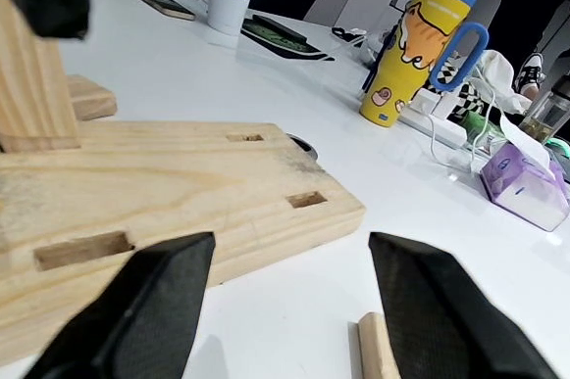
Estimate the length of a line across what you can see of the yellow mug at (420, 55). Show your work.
Actual size: about 13.0 cm
Edge pixels: (390, 41), (464, 76)
Size in the image = sqrt((464 - 390)^2 + (76 - 41)^2) = 82 px
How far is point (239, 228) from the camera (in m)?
0.167
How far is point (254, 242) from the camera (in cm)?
16.5
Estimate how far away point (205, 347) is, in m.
0.140
